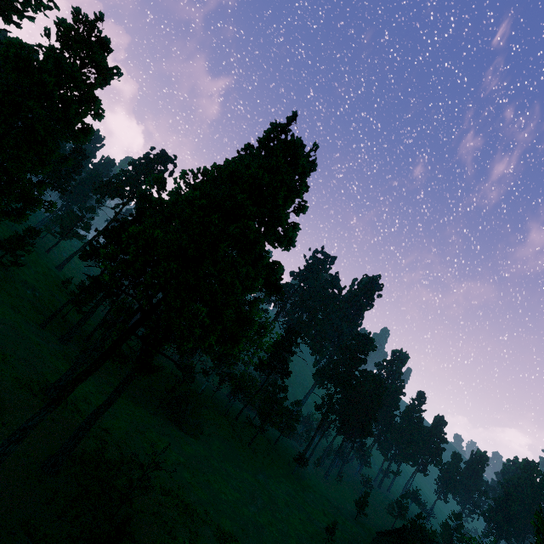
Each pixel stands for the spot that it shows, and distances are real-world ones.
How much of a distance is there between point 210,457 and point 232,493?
22.6 ft

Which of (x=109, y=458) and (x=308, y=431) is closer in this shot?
(x=109, y=458)

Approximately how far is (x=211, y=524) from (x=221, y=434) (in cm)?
2496

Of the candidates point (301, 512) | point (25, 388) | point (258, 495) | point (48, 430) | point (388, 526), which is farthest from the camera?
point (388, 526)

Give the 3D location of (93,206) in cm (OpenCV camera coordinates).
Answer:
(-4882, -1783, 7456)

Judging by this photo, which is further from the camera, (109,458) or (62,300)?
(62,300)

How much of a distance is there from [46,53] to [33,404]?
1117 inches

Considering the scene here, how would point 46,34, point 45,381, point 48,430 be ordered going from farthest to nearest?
point 45,381, point 48,430, point 46,34

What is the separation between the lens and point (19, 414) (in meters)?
23.4

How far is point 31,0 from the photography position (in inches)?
1773

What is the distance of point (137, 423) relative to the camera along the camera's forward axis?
36125 mm

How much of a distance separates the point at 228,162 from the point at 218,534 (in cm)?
3467

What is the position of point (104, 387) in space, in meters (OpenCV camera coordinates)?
(-24.85, 17.14, 40.47)

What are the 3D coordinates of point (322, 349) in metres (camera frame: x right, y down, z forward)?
(14.76, 22.70, 79.38)

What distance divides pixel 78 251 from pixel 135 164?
2670 centimetres

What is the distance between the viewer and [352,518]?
195ft

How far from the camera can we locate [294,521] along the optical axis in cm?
4203

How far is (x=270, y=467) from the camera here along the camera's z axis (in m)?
55.0

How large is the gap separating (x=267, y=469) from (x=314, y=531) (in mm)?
12955

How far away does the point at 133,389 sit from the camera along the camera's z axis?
45.3 metres

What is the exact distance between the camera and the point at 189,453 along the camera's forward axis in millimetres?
38375

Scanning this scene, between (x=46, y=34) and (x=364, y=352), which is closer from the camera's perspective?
(x=46, y=34)

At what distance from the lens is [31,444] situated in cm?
2175
